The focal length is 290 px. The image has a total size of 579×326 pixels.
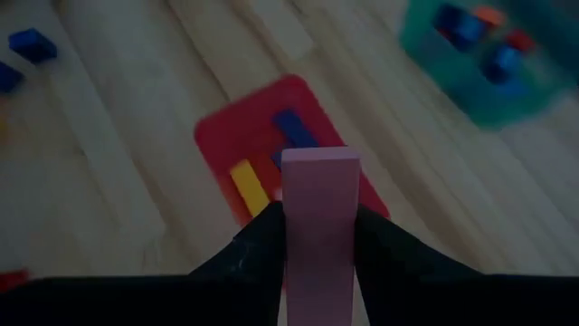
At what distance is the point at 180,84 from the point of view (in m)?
0.372

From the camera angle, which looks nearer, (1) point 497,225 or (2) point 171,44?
(1) point 497,225

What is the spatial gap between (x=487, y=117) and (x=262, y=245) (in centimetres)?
36.1

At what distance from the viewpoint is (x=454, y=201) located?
33.9 cm

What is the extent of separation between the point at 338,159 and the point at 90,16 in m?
0.466

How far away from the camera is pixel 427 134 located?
357 mm

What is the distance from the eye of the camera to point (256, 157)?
13.32 inches

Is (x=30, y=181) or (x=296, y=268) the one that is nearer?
(x=296, y=268)

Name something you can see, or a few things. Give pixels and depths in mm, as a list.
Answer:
- long pink block (318,196): 92 mm

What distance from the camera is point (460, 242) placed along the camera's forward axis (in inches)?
12.96

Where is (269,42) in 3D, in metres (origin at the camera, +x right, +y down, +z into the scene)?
(-0.031, -0.161, 0.386)

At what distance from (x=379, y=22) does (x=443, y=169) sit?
0.696 ft

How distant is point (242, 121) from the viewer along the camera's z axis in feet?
1.079

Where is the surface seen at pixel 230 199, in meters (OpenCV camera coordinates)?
(-0.068, 0.038, 0.323)

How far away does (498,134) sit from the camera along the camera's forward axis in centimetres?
35.8

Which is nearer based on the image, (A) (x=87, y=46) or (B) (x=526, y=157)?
(B) (x=526, y=157)

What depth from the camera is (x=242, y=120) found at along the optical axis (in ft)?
1.070

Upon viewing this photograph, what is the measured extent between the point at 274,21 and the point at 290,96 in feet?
0.446
